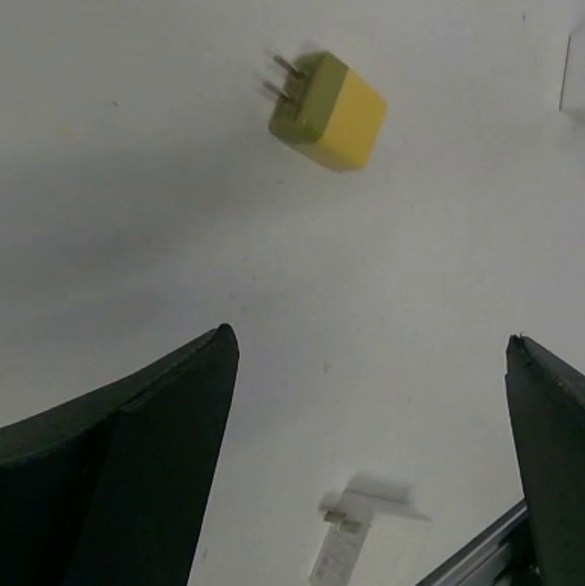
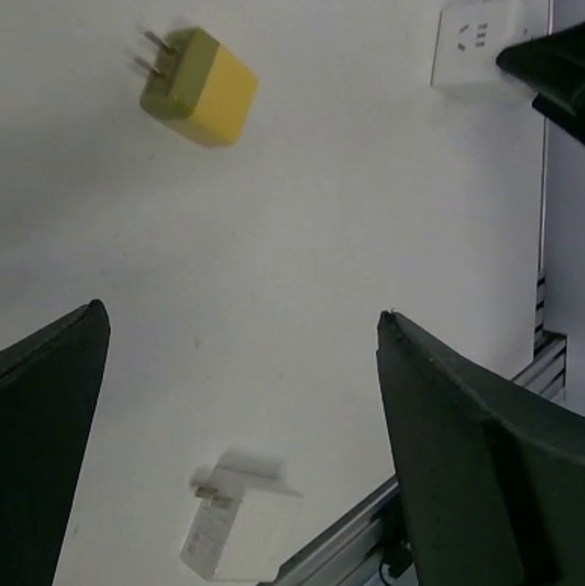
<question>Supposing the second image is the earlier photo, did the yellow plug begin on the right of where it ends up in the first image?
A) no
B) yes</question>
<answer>A)</answer>
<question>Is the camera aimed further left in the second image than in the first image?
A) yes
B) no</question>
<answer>B)</answer>
